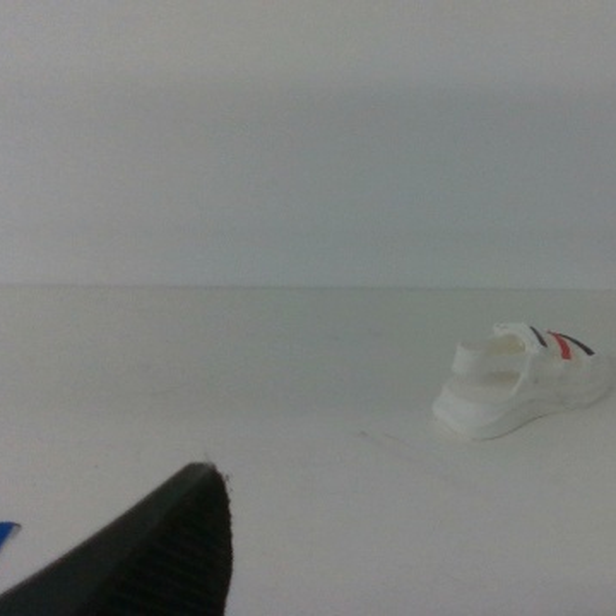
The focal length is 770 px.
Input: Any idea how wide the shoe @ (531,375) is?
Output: ~61 mm
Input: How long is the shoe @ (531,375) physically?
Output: ~102 mm
